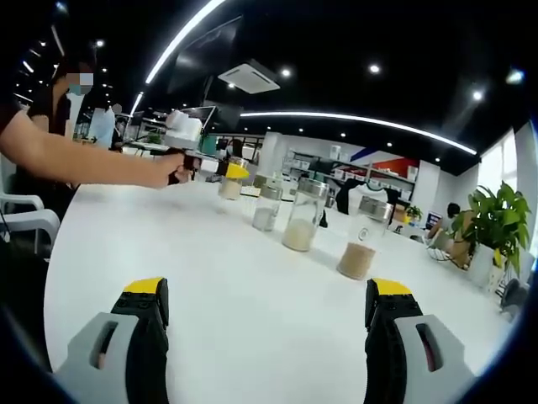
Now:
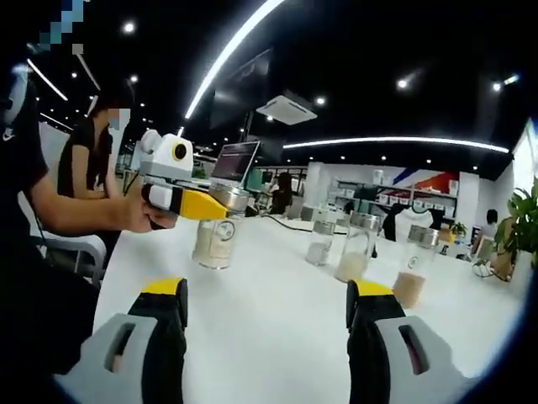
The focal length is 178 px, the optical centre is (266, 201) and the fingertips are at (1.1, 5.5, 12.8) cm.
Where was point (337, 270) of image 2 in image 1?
[284, 237]
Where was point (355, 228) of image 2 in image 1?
[302, 194]
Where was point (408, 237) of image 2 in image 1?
[359, 208]
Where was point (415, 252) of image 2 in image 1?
[366, 224]
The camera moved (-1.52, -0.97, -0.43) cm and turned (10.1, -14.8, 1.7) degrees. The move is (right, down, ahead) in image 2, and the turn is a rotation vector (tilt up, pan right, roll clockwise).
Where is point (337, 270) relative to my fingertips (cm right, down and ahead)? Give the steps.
In image 1: (284, 237)
Lens distortion: too large to triangulate
Depth: about 28.3 cm
Right of the camera: about 12.6 cm
Down from the camera: about 12.3 cm
Offset = (right, down, depth) - fingertips = (12.6, 12.3, 28.3) - (1.1, 5.5, 12.8) = (11.5, 6.8, 15.5) cm
Between the fingers? no
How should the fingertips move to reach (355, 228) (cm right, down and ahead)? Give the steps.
In image 1: (302, 194)
Lens distortion: small
With the camera's turn undone = (302, 194) rotated by (-10.1, 14.8, -1.7) degrees = (355, 225)
Shift in y = 225 - 228 = -3 px, too small to triangulate
Depth: about 26.5 cm
Right of the camera: about 14.5 cm
Down from the camera: about 4.4 cm
Offset = (right, down, depth) - fingertips = (14.5, 4.4, 26.5) - (1.1, 5.5, 12.8) = (13.4, -1.1, 13.7) cm
Between the fingers? no
